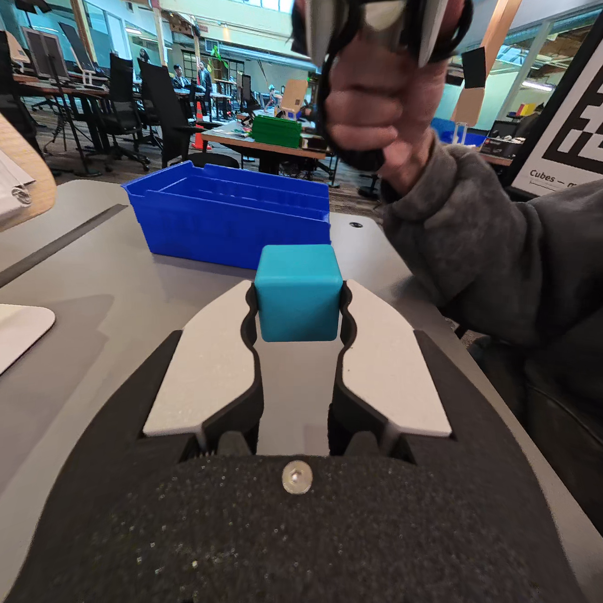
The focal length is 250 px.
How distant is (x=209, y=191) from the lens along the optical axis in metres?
0.52

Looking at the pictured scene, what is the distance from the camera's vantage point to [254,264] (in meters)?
0.40

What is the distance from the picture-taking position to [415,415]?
6.4cm

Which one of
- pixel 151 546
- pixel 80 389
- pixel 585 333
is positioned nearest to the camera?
pixel 151 546

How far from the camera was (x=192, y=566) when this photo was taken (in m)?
0.04

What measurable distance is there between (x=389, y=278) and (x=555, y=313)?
227 mm

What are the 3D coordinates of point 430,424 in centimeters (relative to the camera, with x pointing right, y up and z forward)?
(3.2, -3.0, 6.2)

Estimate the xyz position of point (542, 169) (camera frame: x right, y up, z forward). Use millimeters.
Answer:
(529, 291, 556)

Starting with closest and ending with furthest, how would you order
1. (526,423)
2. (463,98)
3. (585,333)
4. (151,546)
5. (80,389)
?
(151,546) → (80,389) → (585,333) → (526,423) → (463,98)

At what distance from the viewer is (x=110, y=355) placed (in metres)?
0.25

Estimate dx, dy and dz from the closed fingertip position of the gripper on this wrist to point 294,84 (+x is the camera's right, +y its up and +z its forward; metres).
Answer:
(-0.059, 1.845, 2.015)

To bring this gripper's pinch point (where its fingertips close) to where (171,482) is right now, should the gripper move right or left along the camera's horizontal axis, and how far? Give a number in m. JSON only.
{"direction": "left", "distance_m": 0.024}

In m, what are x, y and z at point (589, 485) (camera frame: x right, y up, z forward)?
(0.331, -0.211, 0.290)

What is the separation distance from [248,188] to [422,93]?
0.38 m

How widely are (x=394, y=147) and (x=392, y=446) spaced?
9.82 inches

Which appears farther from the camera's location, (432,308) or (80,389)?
(432,308)

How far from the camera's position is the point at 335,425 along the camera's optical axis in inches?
8.85

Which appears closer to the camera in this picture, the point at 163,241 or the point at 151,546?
the point at 151,546

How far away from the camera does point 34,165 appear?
0.24m

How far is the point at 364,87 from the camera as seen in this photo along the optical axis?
18.4 cm

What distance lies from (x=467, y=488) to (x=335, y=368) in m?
0.23

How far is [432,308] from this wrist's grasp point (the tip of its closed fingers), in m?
0.33

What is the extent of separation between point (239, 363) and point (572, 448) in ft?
1.50

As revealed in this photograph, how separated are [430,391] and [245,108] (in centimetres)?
489.4

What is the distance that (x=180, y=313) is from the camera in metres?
0.31

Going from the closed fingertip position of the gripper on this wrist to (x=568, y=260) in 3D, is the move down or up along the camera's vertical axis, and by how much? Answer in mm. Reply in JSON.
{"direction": "up", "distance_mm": 44}
